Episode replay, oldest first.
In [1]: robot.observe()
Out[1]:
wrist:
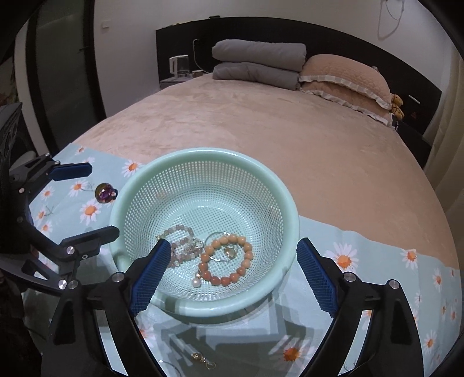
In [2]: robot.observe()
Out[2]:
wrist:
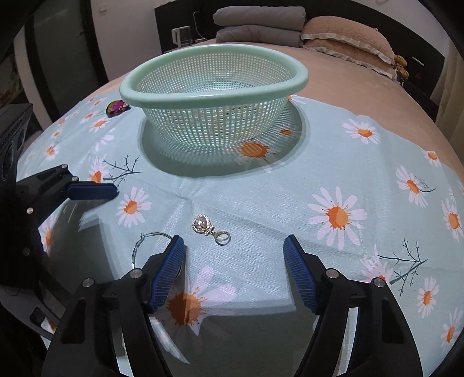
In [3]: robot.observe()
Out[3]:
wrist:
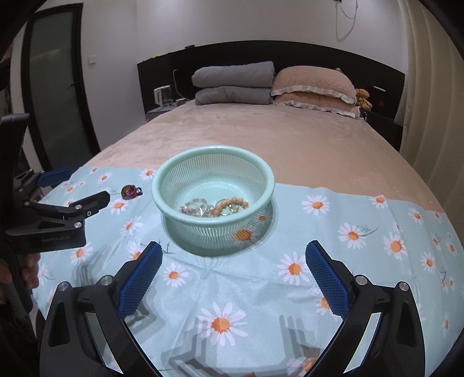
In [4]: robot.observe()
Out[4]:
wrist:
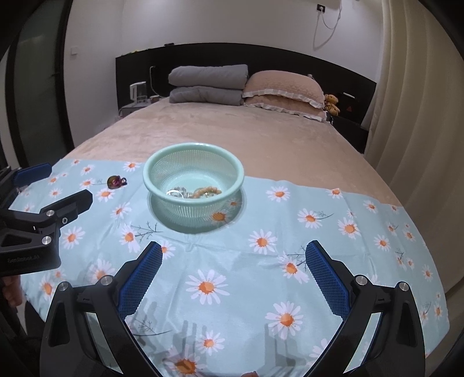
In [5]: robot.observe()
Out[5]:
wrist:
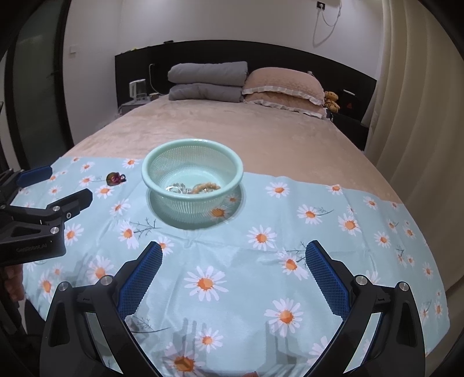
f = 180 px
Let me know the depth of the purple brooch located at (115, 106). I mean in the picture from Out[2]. Somewhere near 259 mm.
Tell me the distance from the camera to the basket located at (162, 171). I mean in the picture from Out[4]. Roughly 396 mm from the viewpoint.
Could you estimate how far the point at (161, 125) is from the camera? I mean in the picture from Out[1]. About 491 mm.
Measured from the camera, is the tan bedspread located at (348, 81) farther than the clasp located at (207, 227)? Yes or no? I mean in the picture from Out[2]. yes
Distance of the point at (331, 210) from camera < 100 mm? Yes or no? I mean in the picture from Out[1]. no
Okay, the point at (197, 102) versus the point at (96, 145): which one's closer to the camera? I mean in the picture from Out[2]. The point at (197, 102).
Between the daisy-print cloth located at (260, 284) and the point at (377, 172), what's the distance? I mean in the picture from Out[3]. Best guess: 494 mm.
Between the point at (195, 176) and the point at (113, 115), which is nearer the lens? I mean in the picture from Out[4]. The point at (195, 176) is nearer the lens.
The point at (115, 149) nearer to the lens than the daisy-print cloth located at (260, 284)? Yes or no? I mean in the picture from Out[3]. no
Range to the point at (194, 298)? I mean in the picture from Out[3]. 207 mm, roughly.
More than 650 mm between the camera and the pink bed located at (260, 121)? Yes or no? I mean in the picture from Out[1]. no
